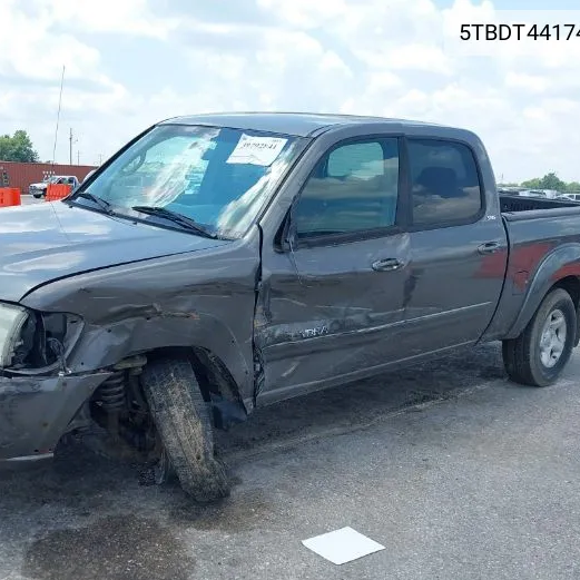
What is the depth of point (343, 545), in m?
3.50
